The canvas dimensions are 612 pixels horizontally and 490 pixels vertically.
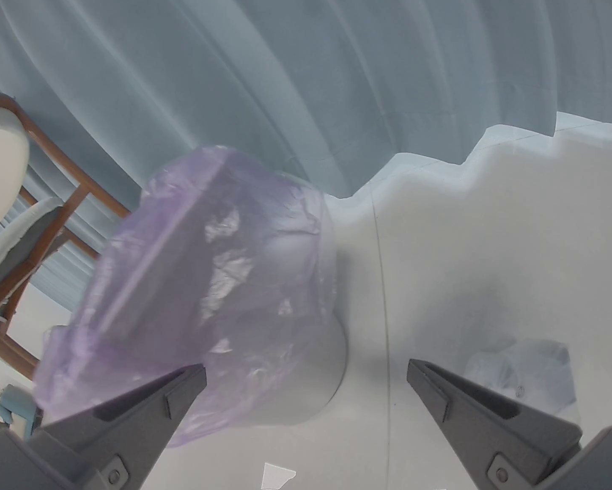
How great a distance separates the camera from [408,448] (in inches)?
5.34

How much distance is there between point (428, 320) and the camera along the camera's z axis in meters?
0.211

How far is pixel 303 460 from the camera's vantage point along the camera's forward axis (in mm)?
171

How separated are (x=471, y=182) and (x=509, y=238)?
0.125 metres

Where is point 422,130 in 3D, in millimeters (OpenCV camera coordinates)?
(200, -202, 329)

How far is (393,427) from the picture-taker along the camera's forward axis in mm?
156

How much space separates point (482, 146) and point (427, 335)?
384mm

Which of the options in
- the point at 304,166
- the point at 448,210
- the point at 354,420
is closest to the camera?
the point at 354,420

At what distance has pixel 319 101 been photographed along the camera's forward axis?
11.26 inches

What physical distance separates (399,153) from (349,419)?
17.82 inches

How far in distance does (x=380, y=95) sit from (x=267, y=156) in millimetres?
232

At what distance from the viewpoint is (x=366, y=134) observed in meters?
0.341

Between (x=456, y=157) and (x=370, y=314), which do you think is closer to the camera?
(x=370, y=314)

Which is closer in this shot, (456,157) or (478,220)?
(478,220)

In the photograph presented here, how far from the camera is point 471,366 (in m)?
0.152

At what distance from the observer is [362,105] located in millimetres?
315

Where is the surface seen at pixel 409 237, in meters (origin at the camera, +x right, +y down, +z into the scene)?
(0.150, -0.013, 0.298)

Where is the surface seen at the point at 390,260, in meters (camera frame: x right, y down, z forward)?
(0.118, 0.020, 0.293)

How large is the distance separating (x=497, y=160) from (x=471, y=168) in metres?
0.052

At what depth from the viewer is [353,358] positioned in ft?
0.746

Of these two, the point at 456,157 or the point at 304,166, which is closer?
the point at 456,157

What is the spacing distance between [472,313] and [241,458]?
332 millimetres

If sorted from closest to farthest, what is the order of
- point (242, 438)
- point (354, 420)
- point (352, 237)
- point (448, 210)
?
point (354, 420), point (242, 438), point (448, 210), point (352, 237)
